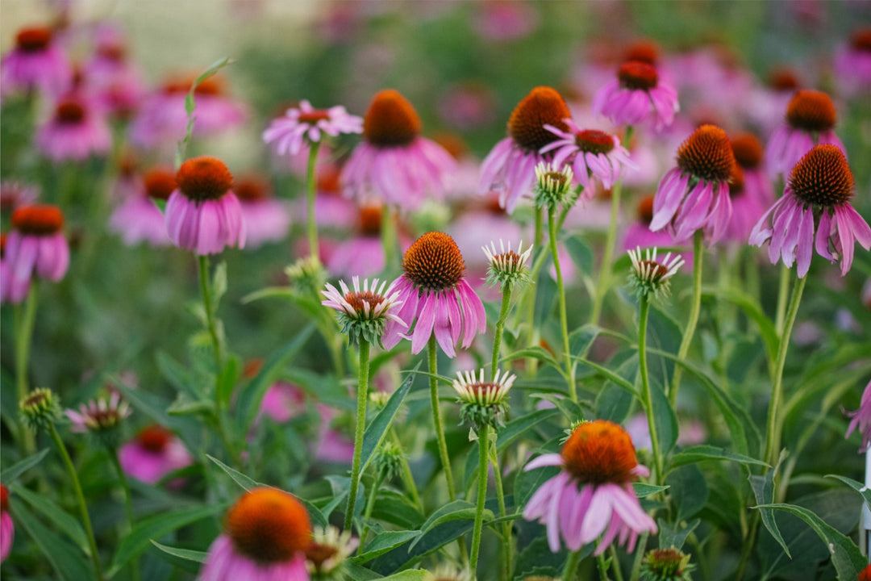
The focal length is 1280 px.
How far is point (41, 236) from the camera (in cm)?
82.3
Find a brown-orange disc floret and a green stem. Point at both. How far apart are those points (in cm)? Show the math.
Brown-orange disc floret: at (268, 525), depth ~ 47.1 cm
Green stem: at (360, 428), depth ~ 56.6 cm
Offset in the image plane ~ 3.8 cm
Depth offset = 56.6 - 47.1 = 9.5 cm
Straight-line distance = sqrt(offset in the image plane**2 + depth offset**2) = sqrt(3.8**2 + 9.5**2) = 10.2 cm
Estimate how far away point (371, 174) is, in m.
0.832
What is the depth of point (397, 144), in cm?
84.6
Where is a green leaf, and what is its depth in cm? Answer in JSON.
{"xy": [268, 378], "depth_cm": 75.7}
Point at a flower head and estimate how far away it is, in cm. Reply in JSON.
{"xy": [591, 490], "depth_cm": 48.9}
